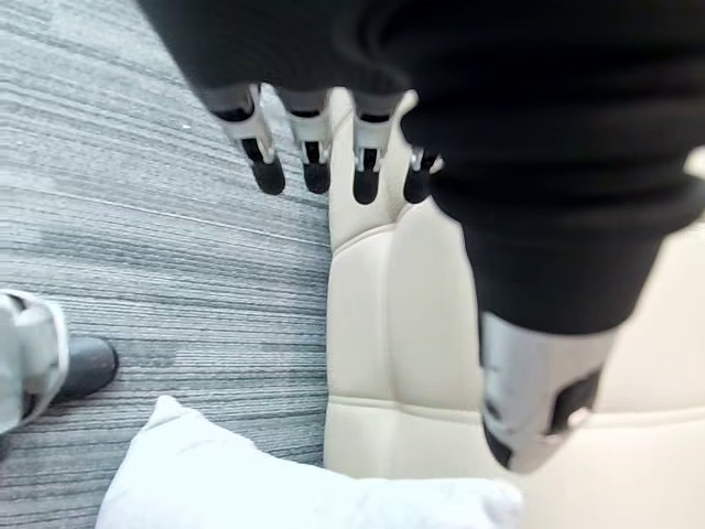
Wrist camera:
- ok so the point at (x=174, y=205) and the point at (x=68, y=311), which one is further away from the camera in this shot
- the point at (x=174, y=205)
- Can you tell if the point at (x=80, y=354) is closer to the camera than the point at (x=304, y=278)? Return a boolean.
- true
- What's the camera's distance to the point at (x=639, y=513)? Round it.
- 17 cm
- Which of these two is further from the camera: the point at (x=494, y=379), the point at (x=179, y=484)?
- the point at (x=179, y=484)
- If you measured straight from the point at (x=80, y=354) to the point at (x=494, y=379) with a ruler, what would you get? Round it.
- 45 cm
